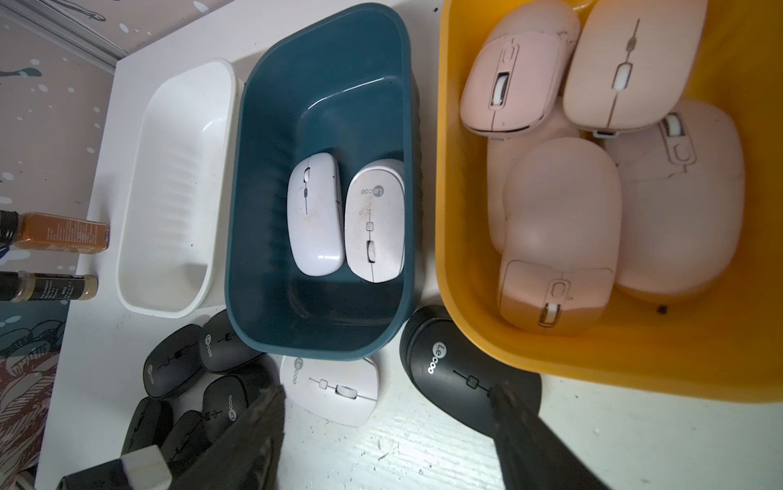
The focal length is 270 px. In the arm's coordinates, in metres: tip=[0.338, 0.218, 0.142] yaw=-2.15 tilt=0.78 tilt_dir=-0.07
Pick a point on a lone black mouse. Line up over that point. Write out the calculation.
Lone black mouse: at (450, 365)
Where the gripper would land: (454, 353)
Offset right in the picture ≈ -0.002 m
Offset up in the picture ≈ -0.007 m
Picture right, in the arm's axes = (cos(yaw), sin(yaw)) = (cos(-2.15), sin(-2.15)) = (-0.547, -0.837)
Picture up, in the arm's axes = (-sin(yaw), cos(yaw)) = (0.837, -0.547)
Move = offset right × picture right + offset up × picture up = -0.002 × (-0.547, -0.837) + (-0.007) × (0.837, -0.547) = (-0.005, 0.006) m
Goal = tip + move = (0.338, 0.218) + (-0.005, 0.006) = (0.333, 0.224) m
Distance to move = √((-0.005)² + 0.006²) = 0.008 m
Lined up to begin with (within 0.02 m)? 0.008 < 0.02, so yes
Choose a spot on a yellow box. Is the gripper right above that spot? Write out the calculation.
Yellow box: at (465, 331)
Where the gripper would land: (454, 353)
Offset right in the picture ≈ 0.015 m
Offset up in the picture ≈ 0.017 m
Picture right, in the arm's axes = (cos(yaw), sin(yaw)) = (cos(-2.15), sin(-2.15)) = (-0.547, -0.837)
Picture up, in the arm's axes = (-sin(yaw), cos(yaw)) = (0.837, -0.547)
Move = offset right × picture right + offset up × picture up = 0.015 × (-0.547, -0.837) + 0.017 × (0.837, -0.547) = (0.006, -0.022) m
Goal = tip + move = (0.338, 0.218) + (0.006, -0.022) = (0.344, 0.196) m
Distance to move = √(0.006² + (-0.022)²) = 0.023 m
Lined up (within 0.02 m)? 0.023 ≥ 0.02, so no
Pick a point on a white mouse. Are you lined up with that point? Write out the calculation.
White mouse: at (335, 388)
Where the gripper would land: (454, 353)
Offset right in the picture ≈ -0.096 m
Offset up in the picture ≈ -0.033 m
Picture right, in the arm's axes = (cos(yaw), sin(yaw)) = (cos(-2.15), sin(-2.15)) = (-0.547, -0.837)
Picture up, in the arm's axes = (-sin(yaw), cos(yaw)) = (0.837, -0.547)
Move = offset right × picture right + offset up × picture up = -0.096 × (-0.547, -0.837) + (-0.033) × (0.837, -0.547) = (0.025, 0.098) m
Goal = tip + move = (0.338, 0.218) + (0.025, 0.098) = (0.363, 0.316) m
Distance to move = √(0.025² + 0.098²) = 0.101 m
Lined up (within 0.02 m)? 0.101 ≥ 0.02, so no
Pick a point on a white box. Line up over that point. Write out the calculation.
White box: at (170, 192)
Where the gripper would land: (454, 353)
Offset right in the picture ≈ -0.349 m
Offset up in the picture ≈ 0.153 m
Picture right, in the arm's axes = (cos(yaw), sin(yaw)) = (cos(-2.15), sin(-2.15)) = (-0.547, -0.837)
Picture up, in the arm's axes = (-sin(yaw), cos(yaw)) = (0.837, -0.547)
Move = offset right × picture right + offset up × picture up = -0.349 × (-0.547, -0.837) + 0.153 × (0.837, -0.547) = (0.319, 0.208) m
Goal = tip + move = (0.338, 0.218) + (0.319, 0.208) = (0.657, 0.426) m
Distance to move = √(0.319² + 0.208²) = 0.381 m
Lined up to begin with (within 0.02 m)? 0.381 ≥ 0.02, so no
